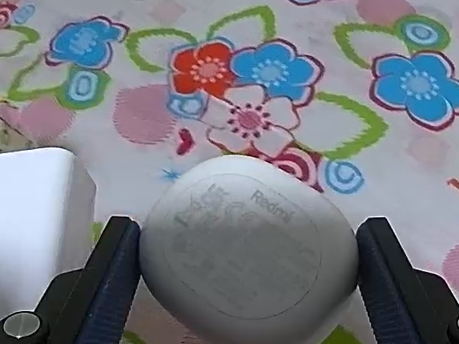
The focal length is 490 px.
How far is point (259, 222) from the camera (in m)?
0.110
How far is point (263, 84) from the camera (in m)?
0.371
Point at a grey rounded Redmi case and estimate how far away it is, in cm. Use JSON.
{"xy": [249, 261], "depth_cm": 10.6}
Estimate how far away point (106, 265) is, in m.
0.096
